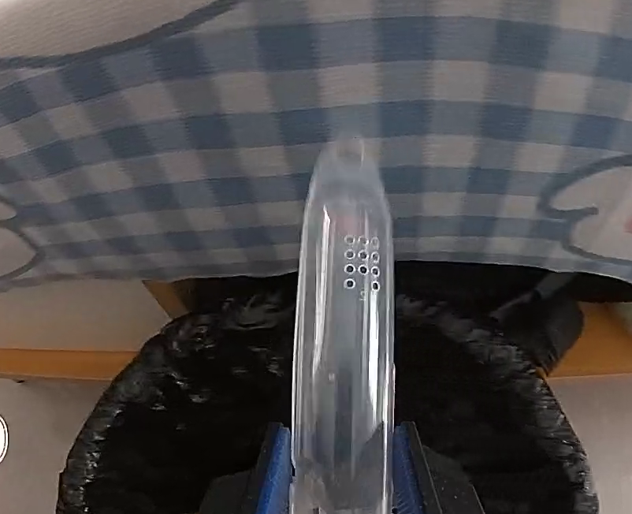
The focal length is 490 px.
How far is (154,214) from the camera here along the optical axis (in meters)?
0.173

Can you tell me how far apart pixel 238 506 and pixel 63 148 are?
0.127m

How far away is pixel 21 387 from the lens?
558 mm

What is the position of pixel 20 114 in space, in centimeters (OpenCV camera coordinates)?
(-9.6, -4.9, 13.2)

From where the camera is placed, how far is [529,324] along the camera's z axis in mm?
305

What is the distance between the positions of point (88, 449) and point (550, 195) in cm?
25.7

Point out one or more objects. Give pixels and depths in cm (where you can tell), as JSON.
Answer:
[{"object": "lined trash bin", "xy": [114, 437], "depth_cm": 24.4}, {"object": "clear plastic lid", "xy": [344, 477]}]

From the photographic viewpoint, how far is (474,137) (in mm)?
136

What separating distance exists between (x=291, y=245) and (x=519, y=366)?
0.130m

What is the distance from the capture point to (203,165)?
152 mm

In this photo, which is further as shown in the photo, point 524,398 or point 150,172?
point 524,398

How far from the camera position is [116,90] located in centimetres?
12.7

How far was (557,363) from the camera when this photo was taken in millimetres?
314

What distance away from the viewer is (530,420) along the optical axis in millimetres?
211

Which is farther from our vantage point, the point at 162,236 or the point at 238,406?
the point at 238,406

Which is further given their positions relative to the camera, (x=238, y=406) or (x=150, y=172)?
(x=238, y=406)

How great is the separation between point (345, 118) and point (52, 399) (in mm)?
578

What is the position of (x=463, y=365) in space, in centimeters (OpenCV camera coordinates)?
(7.8, 5.6, 24.4)
